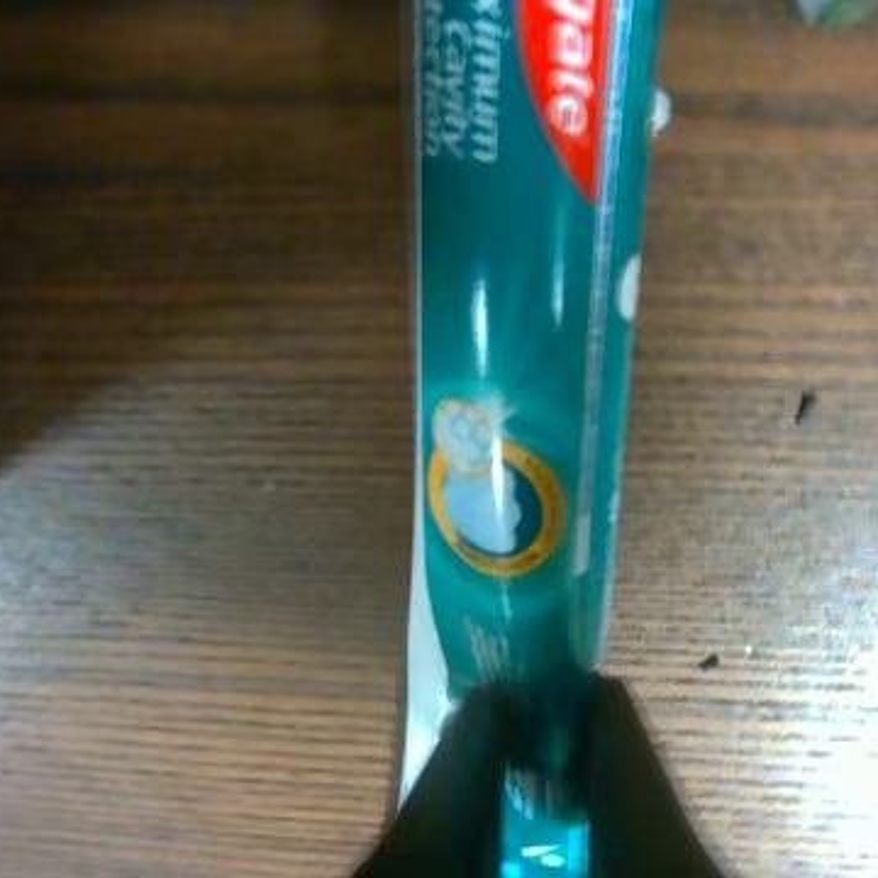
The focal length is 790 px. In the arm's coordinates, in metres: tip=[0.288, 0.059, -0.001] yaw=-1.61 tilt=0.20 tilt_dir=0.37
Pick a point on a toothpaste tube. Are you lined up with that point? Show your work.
Toothpaste tube: at (532, 64)
Spot straight below the gripper: (520, 726)
Error right in the picture ≈ 0.002 m
Error up in the picture ≈ 0.071 m
Picture right, in the arm's axes = (cos(yaw), sin(yaw)) = (cos(-1.61), sin(-1.61)) = (-0.039, -0.999)
Picture up, in the arm's axes = (-sin(yaw), cos(yaw)) = (0.999, -0.039)
Move = error right × picture right + error up × picture up = 0.002 × (-0.039, -0.999) + 0.071 × (0.999, -0.039) = (0.071, -0.005) m
Target = tip + move = (0.288, 0.059) + (0.071, -0.005) = (0.359, 0.054) m
Distance to move = √(0.071² + (-0.005)²) = 0.071 m
Lined up (within 0.02 m)? 0.071 ≥ 0.02, so no
